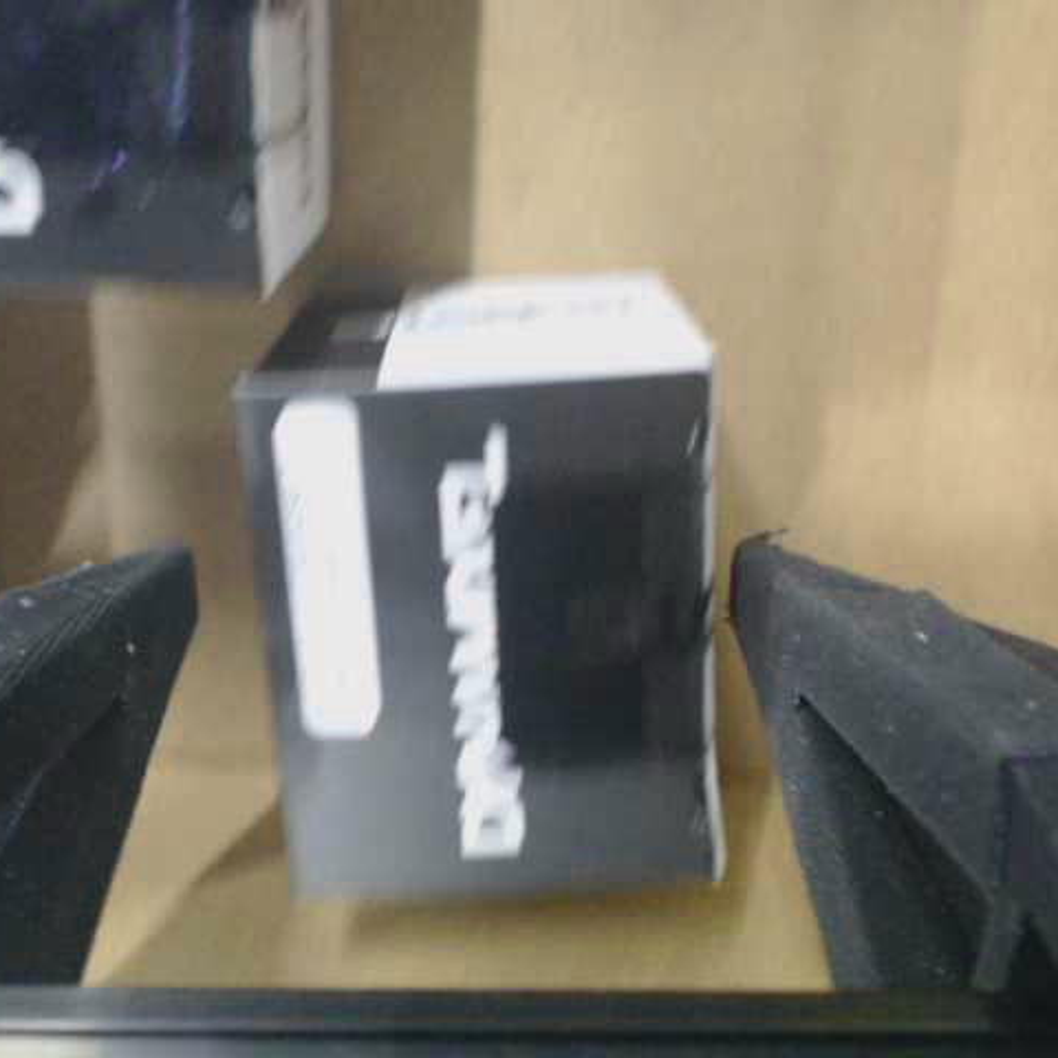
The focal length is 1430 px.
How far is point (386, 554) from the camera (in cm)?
14.7
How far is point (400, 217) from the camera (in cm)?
18.5
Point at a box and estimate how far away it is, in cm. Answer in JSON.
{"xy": [477, 457], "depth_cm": 14.2}
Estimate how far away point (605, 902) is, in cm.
18.2
